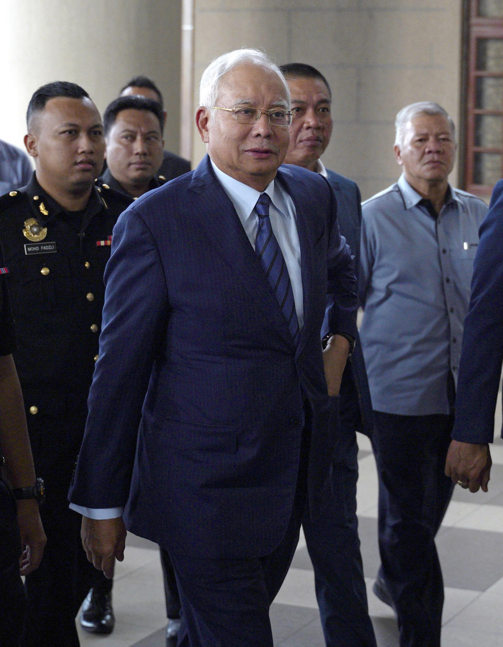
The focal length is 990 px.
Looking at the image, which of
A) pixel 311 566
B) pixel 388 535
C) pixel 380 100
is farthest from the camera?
pixel 380 100

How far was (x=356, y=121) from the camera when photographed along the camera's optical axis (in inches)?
330

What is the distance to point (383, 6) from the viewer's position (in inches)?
321

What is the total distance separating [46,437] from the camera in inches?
104

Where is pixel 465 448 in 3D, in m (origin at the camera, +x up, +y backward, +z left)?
(-0.29, -2.31, -0.50)

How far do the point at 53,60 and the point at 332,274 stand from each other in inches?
137

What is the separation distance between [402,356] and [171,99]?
404cm

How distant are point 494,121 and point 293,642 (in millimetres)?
6249

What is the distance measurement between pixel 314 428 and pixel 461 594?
5.86 ft

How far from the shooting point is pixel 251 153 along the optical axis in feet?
6.61

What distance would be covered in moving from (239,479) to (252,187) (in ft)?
1.97

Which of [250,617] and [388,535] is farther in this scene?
[388,535]

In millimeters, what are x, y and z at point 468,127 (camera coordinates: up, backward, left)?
(1663, -8398, -1839)

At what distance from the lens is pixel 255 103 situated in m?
2.01

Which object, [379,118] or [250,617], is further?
[379,118]

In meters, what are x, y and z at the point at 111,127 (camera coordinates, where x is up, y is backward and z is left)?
(0.76, -3.86, 0.54)

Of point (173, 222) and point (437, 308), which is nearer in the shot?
point (173, 222)

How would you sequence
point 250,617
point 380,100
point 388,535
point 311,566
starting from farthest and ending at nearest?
point 380,100
point 311,566
point 388,535
point 250,617

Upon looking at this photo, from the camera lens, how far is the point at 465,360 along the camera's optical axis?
7.59 feet

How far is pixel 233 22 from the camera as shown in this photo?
27.5ft

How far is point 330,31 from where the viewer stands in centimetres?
831

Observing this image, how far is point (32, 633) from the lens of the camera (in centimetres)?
262

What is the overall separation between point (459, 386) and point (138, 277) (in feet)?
2.79
